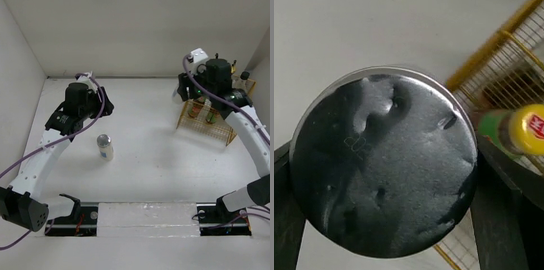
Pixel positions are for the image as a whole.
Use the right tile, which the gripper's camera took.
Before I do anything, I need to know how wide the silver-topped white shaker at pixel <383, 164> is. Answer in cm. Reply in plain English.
The true width of the silver-topped white shaker at pixel <383, 164> is 5.7 centimeters.

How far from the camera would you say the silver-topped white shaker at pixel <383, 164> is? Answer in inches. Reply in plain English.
From the lens, the silver-topped white shaker at pixel <383, 164> is about 4.5 inches away.

